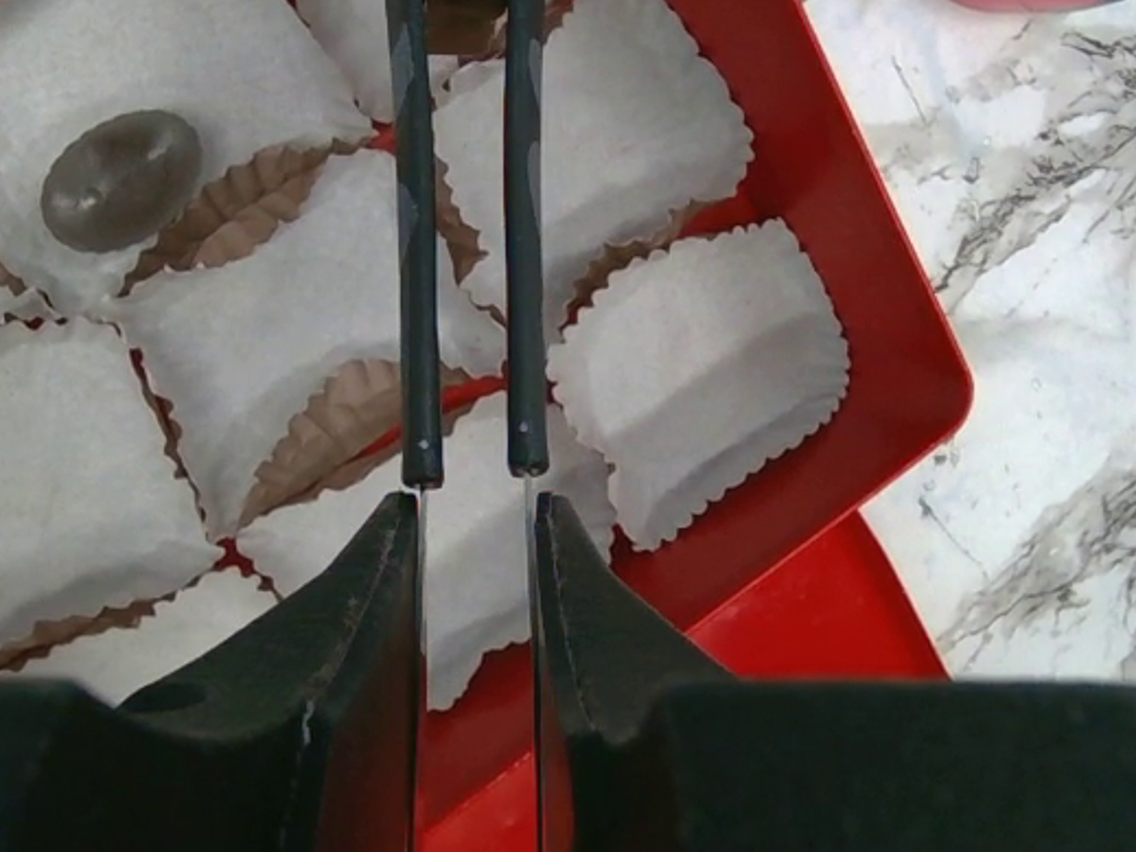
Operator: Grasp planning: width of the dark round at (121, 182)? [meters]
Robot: 0.025
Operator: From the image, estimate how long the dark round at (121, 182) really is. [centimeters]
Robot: 3.7
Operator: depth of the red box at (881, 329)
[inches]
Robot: 9.5
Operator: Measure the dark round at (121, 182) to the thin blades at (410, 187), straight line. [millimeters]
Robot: 92
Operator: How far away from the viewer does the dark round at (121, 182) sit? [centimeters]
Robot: 20.1
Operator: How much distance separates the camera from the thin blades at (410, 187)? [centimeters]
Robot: 14.1
